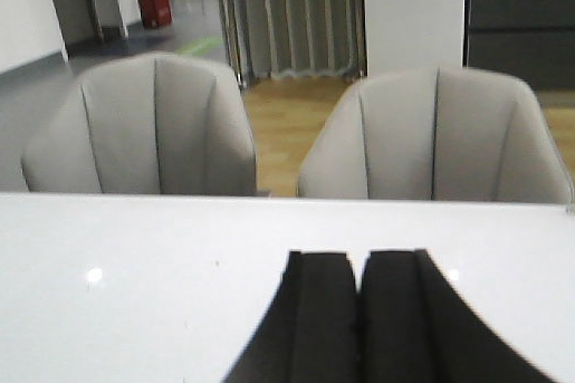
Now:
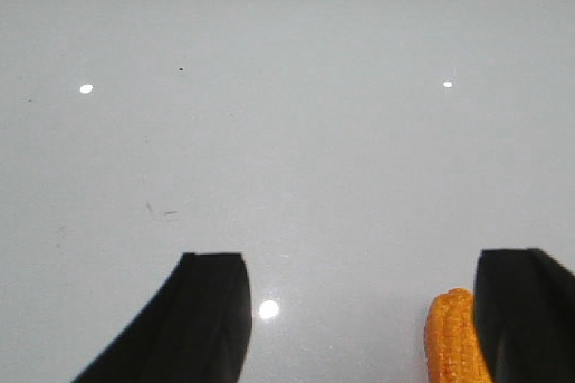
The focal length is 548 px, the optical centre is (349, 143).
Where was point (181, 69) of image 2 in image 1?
[217, 263]
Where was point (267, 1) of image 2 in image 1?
[291, 206]
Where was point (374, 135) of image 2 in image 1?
hidden
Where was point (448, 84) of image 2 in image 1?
hidden
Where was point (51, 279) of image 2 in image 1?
out of view
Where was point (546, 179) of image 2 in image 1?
hidden
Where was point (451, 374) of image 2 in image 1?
out of view
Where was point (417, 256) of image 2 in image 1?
out of view
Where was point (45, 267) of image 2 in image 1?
out of view
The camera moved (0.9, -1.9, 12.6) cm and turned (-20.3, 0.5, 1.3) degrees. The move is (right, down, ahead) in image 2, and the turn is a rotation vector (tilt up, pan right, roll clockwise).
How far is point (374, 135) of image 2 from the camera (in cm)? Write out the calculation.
In image 1: hidden, so can't triangulate
Estimated depth ≈ 54.5 cm
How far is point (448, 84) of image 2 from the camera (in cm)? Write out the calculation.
In image 1: hidden, so can't triangulate
Estimated depth ≈ 59.9 cm
